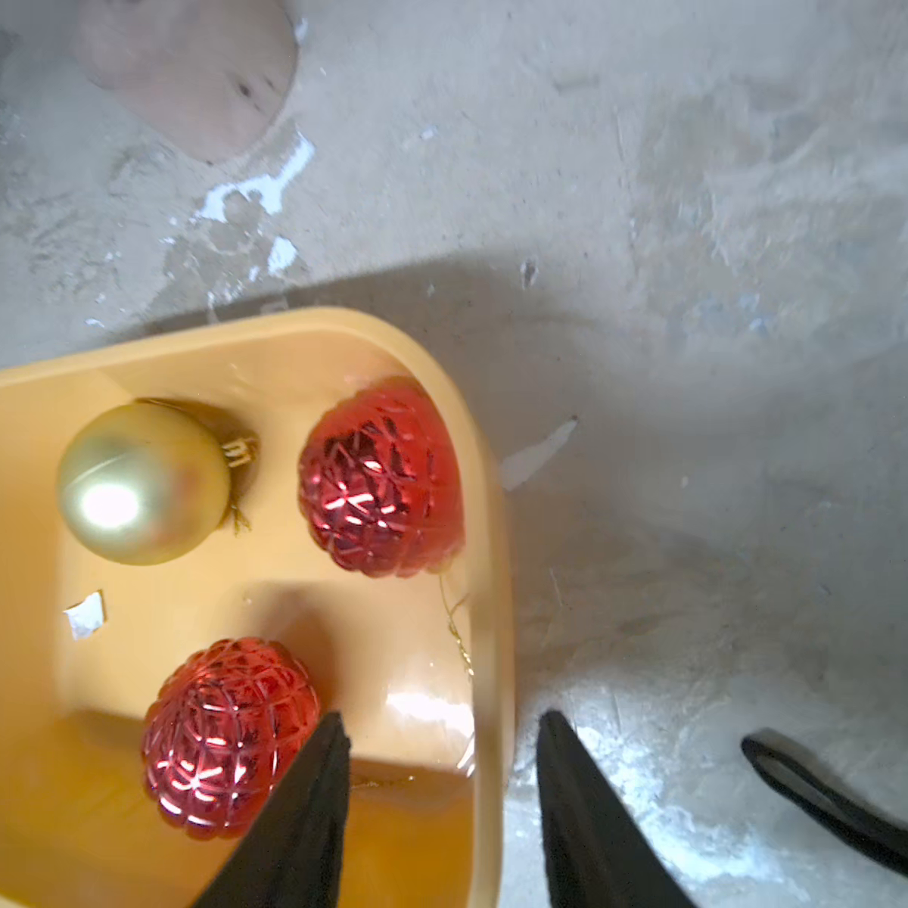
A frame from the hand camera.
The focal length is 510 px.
- Trimming the image upward from its lower edge, which of the glittery faceted red ball bauble at x=231, y=720 or the smooth shiny gold ball bauble at x=141, y=471 is the last to be trimmed off?
- The smooth shiny gold ball bauble
- For a loop over y counting up from 0 in top-left-origin pixel coordinates, which is reached first, the glittery faceted red ball bauble at x=231, y=720 or the smooth shiny gold ball bauble at x=141, y=471?
- The smooth shiny gold ball bauble
- In a 1x2 grid whose cells are indexed by increasing x, which cell contains the glittery faceted red ball bauble at x=231, y=720, column 1 or column 0?
- Column 0
- Would shifting the gripper slightly rightward, as seen by the camera, bring it nearer to the smooth shiny gold ball bauble at x=141, y=471?
- No
